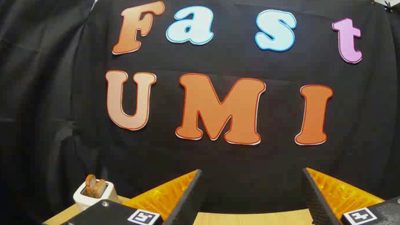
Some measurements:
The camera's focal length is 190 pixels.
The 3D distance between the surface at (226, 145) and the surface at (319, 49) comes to 67 cm.
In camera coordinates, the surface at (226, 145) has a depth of 82 cm.
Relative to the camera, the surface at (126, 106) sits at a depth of 91 cm.
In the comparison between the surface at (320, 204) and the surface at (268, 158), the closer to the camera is the surface at (320, 204).
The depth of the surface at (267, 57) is 76 cm.
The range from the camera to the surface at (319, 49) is 71 cm.
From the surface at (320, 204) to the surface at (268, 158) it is 76 cm.
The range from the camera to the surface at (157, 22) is 86 cm.
